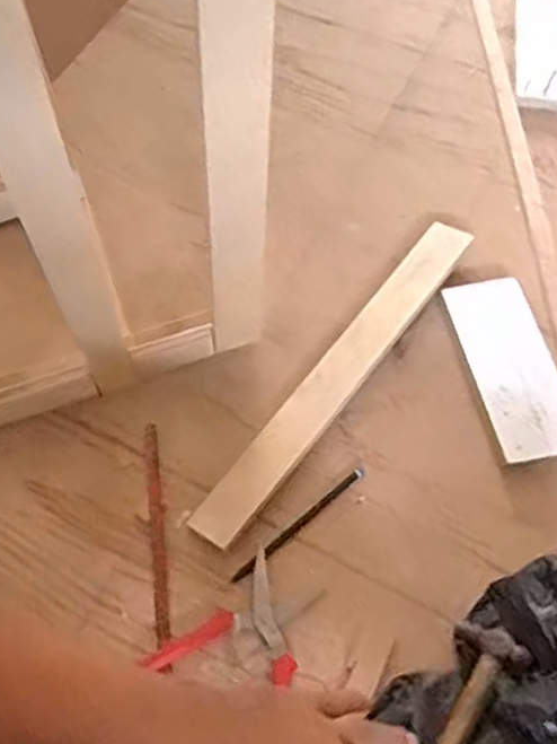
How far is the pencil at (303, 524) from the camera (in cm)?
72.8
